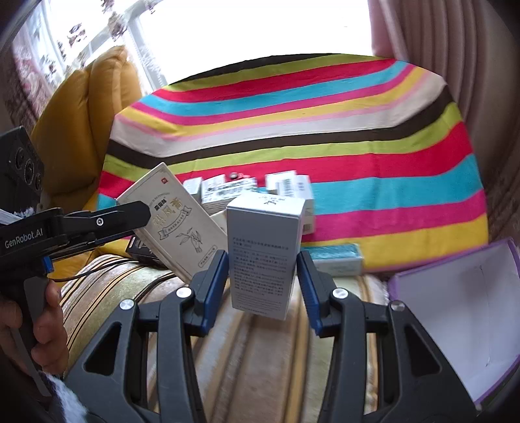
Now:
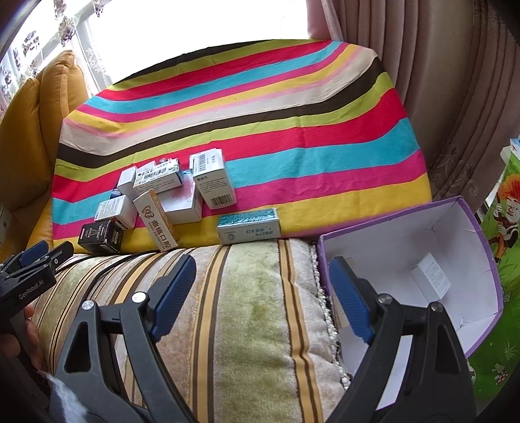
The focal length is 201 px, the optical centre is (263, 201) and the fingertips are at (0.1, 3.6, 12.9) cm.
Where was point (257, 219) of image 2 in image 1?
[341, 256]
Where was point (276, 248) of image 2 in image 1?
[357, 285]
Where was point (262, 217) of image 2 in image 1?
[345, 253]
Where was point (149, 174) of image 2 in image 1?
[221, 191]
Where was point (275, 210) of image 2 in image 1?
[357, 247]
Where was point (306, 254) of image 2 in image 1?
[381, 292]
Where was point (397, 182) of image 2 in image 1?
[461, 221]
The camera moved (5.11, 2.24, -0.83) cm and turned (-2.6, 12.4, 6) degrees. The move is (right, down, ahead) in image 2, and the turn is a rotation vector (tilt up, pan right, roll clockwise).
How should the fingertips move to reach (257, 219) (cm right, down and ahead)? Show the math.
Same point in image 1: (341, 256)
Lens distortion: too large to triangulate
Depth ≈ 21.9 cm
Right of the camera = (x - centre x) · depth / focal length = (257 - 263) · 21.9 / 201 = -0.7 cm
Down from the camera = (y - centre y) · depth / focal length = (219 - 201) · 21.9 / 201 = 2.0 cm
From the fingertips = (right, down, depth) - fingertips = (-0.7, 2.0, 21.9) - (0.1, 3.6, 12.9) = (-0.8, -1.6, 9.0) cm
Between the fingers? no
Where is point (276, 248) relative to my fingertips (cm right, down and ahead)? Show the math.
Same point in image 1: (357, 285)
Lens distortion: too large to triangulate
Depth ≈ 21.1 cm
Right of the camera = (x - centre x) · depth / focal length = (276 - 263) · 21.1 / 201 = 1.4 cm
Down from the camera = (y - centre y) · depth / focal length = (248 - 201) · 21.1 / 201 = 4.9 cm
From the fingertips = (right, down, depth) - fingertips = (1.4, 4.9, 21.1) - (0.1, 3.6, 12.9) = (1.3, 1.3, 8.2) cm
Between the fingers? no
